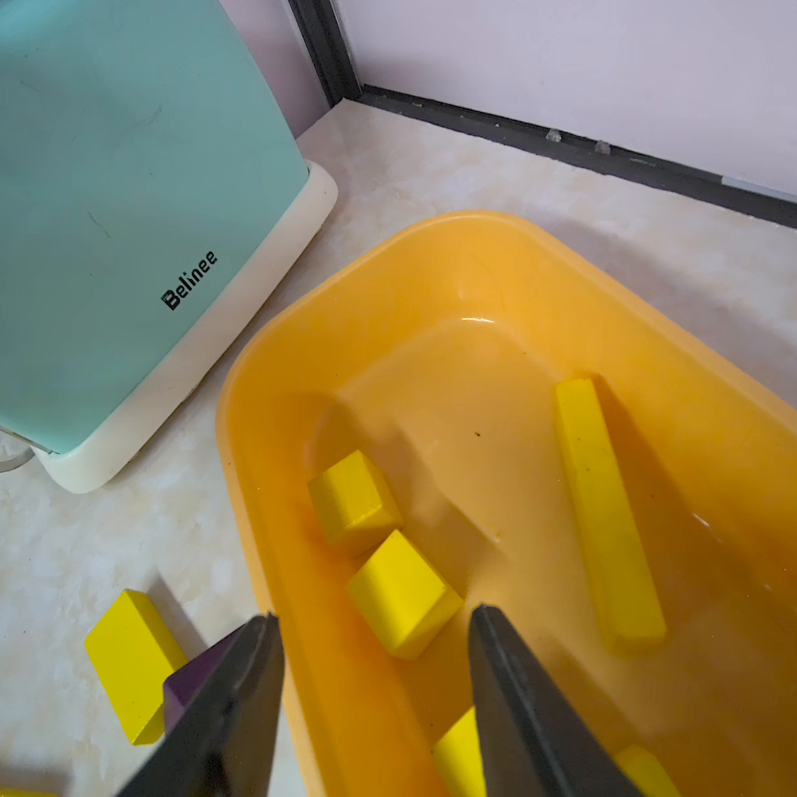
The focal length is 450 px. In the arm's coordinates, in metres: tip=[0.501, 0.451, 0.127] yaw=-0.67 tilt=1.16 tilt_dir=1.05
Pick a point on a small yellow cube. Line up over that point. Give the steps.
Small yellow cube: at (459, 762)
Going straight down, the gripper lands at: (459, 693)
Error right in the picture ≈ 0.002 m
Error up in the picture ≈ -0.019 m
Picture right, in the arm's axes = (cos(yaw), sin(yaw)) = (cos(-0.67), sin(-0.67)) = (0.784, -0.621)
Picture up, in the arm's axes = (-sin(yaw), cos(yaw)) = (0.621, 0.784)
Move = error right × picture right + error up × picture up = 0.002 × (0.784, -0.621) + (-0.019) × (0.621, 0.784) = (-0.010, -0.016) m
Target = tip + move = (0.501, 0.451) + (-0.010, -0.016) = (0.491, 0.435) m
Length of the move = √((-0.010)² + (-0.016)²) = 0.019 m
Lined up before moving (within 0.02 m)? 0.019 < 0.02, so yes
